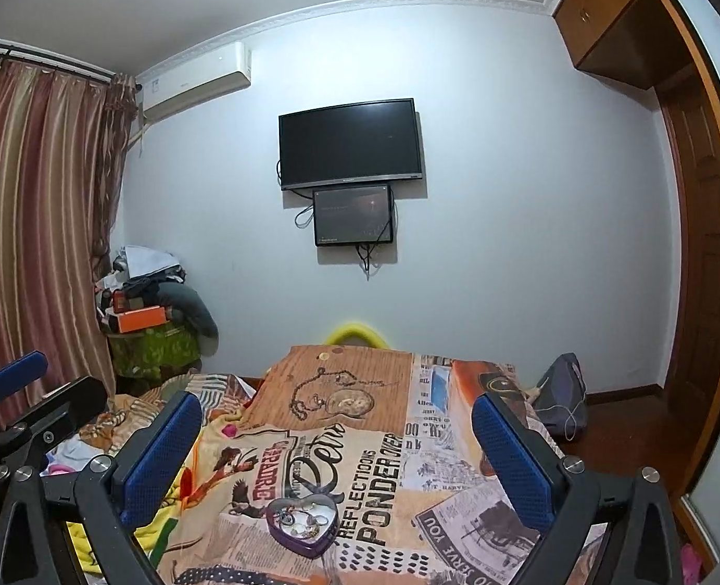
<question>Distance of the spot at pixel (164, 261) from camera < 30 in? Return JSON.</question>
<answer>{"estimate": false}</answer>
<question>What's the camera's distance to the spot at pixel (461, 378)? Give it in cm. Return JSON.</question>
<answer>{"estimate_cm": 89.5}</answer>
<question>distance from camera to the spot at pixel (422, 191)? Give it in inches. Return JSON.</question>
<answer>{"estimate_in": 61.5}</answer>
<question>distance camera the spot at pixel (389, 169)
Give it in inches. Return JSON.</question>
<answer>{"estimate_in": 59.2}</answer>
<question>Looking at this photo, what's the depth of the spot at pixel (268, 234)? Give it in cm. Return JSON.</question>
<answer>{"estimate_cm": 173.2}</answer>
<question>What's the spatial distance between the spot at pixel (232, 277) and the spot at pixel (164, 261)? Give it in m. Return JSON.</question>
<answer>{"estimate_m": 0.442}</answer>
